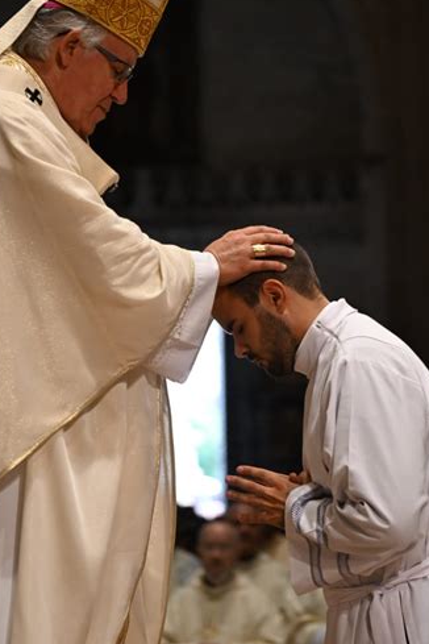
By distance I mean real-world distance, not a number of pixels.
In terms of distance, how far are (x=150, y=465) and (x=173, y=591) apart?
5.79 meters

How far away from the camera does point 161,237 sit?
14.4 metres

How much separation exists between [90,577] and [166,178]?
1150 cm

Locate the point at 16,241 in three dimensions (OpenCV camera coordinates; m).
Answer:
(-0.45, -0.18, 3.46)

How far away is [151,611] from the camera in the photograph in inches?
142

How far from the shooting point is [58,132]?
11.8 feet

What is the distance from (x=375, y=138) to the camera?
13846 millimetres

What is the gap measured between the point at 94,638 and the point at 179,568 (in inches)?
249

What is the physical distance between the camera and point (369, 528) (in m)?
3.25

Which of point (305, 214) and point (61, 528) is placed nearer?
point (61, 528)

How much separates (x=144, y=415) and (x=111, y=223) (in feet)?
1.48

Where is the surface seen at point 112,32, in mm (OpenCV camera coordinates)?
(-248, -705, 3732)

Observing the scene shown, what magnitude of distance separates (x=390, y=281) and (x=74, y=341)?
34.1 feet

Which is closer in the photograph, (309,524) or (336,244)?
(309,524)

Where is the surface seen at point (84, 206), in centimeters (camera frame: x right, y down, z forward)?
(-29, -26, 344)

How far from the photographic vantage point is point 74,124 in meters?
3.77

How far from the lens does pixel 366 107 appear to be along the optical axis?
13944 millimetres

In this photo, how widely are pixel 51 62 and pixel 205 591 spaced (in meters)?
5.73

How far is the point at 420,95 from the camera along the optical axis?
13.5 meters

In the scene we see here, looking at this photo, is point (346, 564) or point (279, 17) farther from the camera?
point (279, 17)

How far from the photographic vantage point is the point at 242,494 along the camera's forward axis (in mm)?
3575
